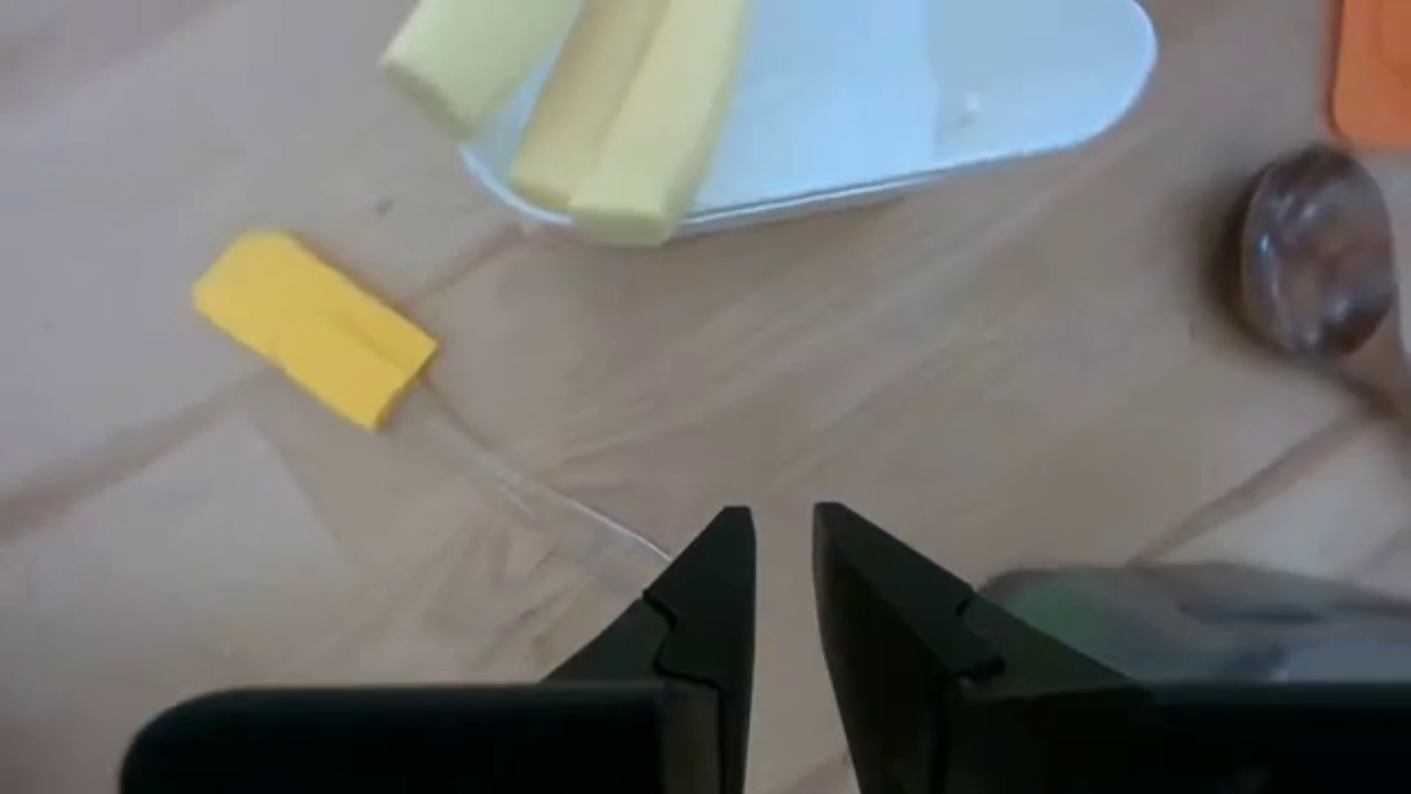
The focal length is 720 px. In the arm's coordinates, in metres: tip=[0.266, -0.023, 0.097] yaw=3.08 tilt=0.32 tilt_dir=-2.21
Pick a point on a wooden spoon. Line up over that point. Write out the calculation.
Wooden spoon: pixel (1319, 298)
Where the gripper would land: (683, 440)
Error right in the image ≈ 0.190 m
Error up in the image ≈ 0.042 m
Image right, in the arm's axes = (cos(yaw), sin(yaw)) = (cos(3.08), sin(3.08)) = (-0.998, 0.062)
Image up, in the arm's axes = (-sin(yaw), cos(yaw)) = (-0.062, -0.998)
Move = error right × image right + error up × image up = 0.190 × (-0.998, 0.062) + 0.042 × (-0.062, -0.998) = (-0.192, -0.030) m
New position = tip + move = (0.266, -0.023) + (-0.192, -0.030) = (0.074, -0.053) m
Distance to move = √((-0.192)² + (-0.030)²) = 0.194 m
Lined up before the move (within 0.02 m)? 0.194 ≥ 0.02, so no
